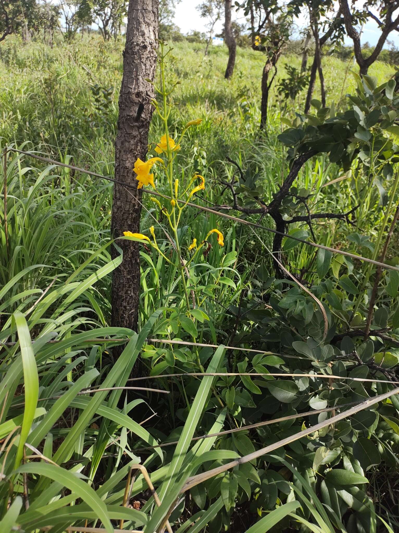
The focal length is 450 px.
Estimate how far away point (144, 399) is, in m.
2.562
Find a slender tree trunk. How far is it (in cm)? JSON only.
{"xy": [319, 66], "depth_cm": 480.8}
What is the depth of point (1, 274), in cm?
287.2
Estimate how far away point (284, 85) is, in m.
5.952
